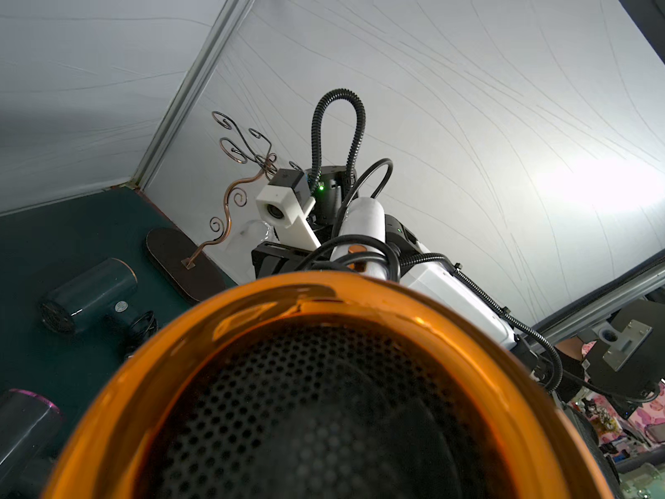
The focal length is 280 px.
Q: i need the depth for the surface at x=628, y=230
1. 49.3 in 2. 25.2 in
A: 2
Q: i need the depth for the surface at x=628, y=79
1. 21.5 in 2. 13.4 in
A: 1
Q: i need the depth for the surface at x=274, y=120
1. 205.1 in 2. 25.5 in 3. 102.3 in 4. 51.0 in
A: 2
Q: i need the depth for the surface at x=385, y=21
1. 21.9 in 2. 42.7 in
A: 1
